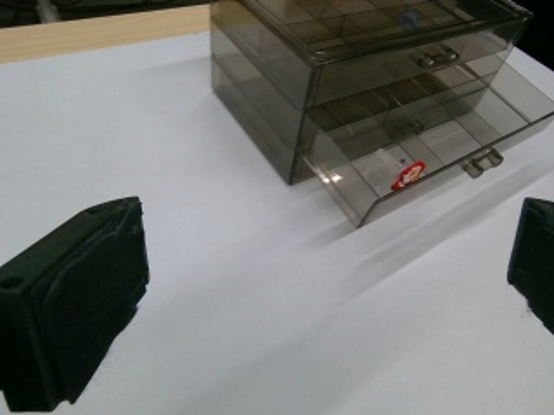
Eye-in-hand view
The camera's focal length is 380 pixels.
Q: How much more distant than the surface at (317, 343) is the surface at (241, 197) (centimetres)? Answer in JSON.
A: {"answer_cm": 6.2}
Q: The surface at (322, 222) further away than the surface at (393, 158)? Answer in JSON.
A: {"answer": false}
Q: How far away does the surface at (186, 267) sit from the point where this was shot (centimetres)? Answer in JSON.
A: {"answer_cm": 23.9}
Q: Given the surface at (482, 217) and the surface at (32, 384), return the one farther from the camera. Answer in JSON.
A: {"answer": "surface at (482, 217)"}
